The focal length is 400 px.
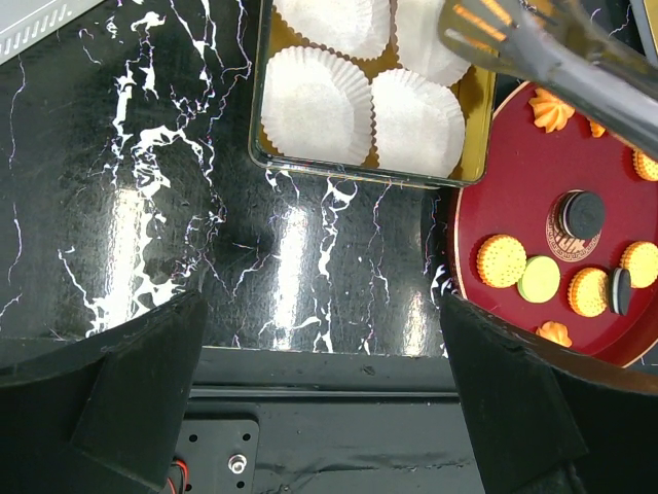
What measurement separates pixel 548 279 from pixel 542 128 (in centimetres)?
14.1

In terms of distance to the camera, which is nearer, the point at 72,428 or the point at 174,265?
the point at 72,428

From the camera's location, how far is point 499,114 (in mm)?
352

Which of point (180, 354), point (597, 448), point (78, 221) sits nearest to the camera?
point (597, 448)

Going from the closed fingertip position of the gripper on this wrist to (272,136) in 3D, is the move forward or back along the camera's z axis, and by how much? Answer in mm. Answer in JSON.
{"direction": "forward", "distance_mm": 132}

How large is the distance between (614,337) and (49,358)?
50.0 cm

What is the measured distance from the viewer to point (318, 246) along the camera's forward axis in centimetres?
32.4

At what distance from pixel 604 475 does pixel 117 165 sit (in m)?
0.302

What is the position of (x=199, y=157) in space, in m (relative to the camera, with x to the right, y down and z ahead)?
(-0.095, -0.067, 0.291)

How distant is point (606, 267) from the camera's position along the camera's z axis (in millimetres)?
408

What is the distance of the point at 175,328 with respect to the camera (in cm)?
11.8

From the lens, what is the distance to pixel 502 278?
35.9 centimetres

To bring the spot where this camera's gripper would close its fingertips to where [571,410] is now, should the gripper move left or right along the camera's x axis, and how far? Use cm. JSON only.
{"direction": "right", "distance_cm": 4.6}

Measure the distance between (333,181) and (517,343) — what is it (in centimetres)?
24.2

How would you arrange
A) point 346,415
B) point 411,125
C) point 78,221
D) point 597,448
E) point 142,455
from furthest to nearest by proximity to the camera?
point 346,415 > point 411,125 > point 78,221 > point 142,455 > point 597,448

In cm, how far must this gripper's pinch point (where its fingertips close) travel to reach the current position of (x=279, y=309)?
17.8

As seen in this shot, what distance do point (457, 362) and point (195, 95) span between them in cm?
25.4

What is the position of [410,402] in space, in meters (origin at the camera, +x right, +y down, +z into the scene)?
(0.073, 0.139, 0.365)

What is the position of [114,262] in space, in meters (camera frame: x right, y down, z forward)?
(-0.153, 0.009, 0.283)

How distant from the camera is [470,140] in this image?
0.318 m

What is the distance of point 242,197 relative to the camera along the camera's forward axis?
0.303m

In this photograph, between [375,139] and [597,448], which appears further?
[375,139]

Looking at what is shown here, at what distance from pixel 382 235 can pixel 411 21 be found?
0.165 meters

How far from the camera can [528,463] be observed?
87mm

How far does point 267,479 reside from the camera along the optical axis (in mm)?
330

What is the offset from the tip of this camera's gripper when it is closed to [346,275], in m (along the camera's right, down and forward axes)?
(0.016, 0.001, 0.184)

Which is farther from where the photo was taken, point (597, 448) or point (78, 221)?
point (78, 221)
